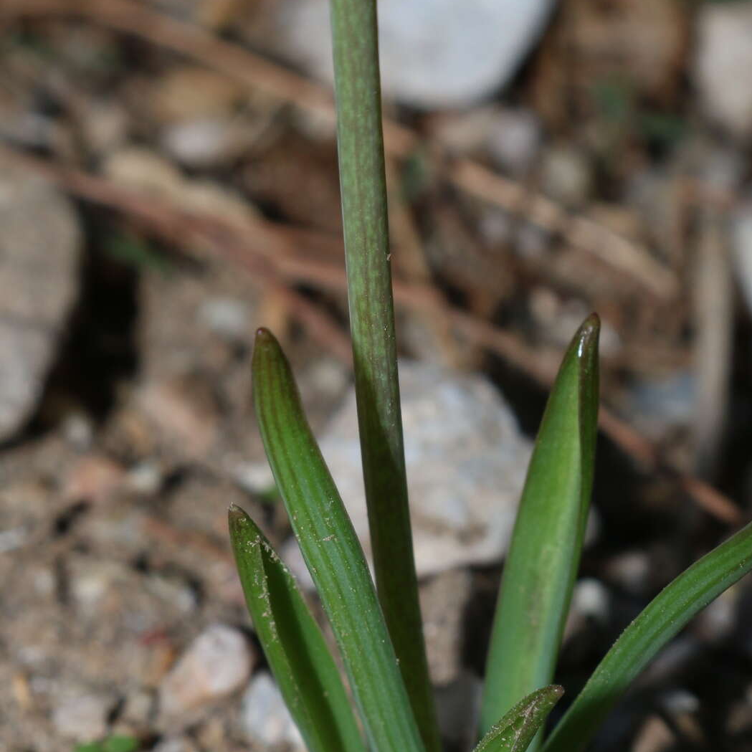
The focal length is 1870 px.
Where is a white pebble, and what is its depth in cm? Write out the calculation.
Location: (207, 670)
Edge pixels: (162, 712), (245, 638)
Size in pixels = √((245 − 162)² + (712 − 638)²) = 111 px
Physical size ≈ 1.5 cm
Distance from the camera = focal length × physical size / size in pixels = 1870 × 1.5 / 111 = 25.3 cm
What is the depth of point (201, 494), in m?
0.285
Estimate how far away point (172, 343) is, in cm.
31.1
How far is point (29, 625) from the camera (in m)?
0.261
